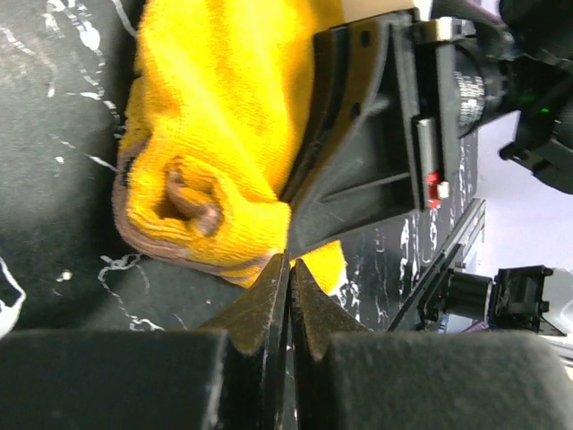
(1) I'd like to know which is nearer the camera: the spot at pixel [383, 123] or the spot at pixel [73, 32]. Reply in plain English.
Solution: The spot at pixel [73, 32] is closest.
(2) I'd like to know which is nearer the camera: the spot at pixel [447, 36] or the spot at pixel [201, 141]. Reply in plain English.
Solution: The spot at pixel [201, 141] is closest.
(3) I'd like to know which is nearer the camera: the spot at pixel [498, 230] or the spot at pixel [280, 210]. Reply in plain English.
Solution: The spot at pixel [280, 210] is closest.
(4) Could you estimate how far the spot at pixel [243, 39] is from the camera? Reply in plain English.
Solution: About 0.157 m.
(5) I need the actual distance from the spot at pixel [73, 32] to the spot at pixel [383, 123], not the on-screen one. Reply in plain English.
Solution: They're about 0.134 m apart.
